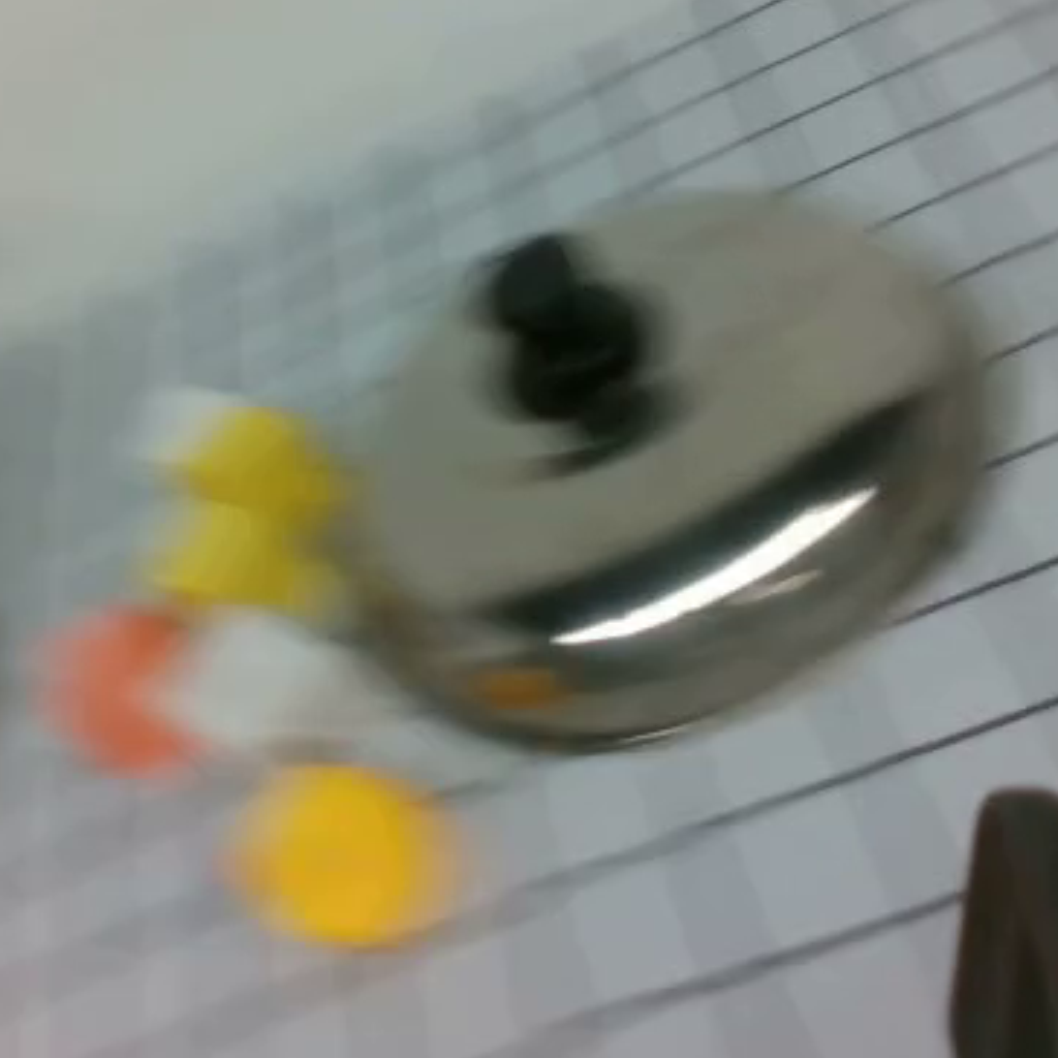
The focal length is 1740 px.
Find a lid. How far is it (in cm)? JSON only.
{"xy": [678, 449], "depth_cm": 50.2}
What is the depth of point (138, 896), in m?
0.516
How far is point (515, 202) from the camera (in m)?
0.695
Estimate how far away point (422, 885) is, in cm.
47.1
